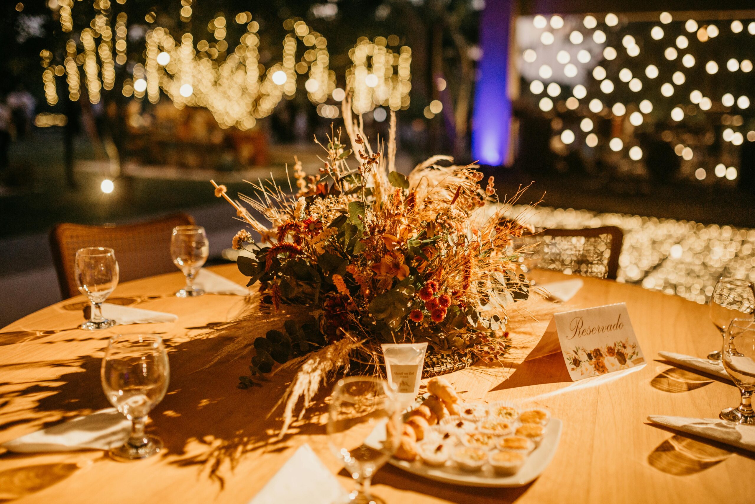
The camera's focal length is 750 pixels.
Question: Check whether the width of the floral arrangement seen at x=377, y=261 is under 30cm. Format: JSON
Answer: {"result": false}

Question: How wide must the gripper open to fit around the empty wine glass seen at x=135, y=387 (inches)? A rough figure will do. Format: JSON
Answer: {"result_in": 3}

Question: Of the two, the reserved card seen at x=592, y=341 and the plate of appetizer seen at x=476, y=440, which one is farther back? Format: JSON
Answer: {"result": "reserved card"}

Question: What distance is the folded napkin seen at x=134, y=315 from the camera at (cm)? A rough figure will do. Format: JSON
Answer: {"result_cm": 143}

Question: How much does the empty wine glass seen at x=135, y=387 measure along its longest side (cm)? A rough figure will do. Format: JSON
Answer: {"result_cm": 15}

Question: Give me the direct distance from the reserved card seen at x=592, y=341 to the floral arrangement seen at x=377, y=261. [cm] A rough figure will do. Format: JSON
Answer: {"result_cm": 37}

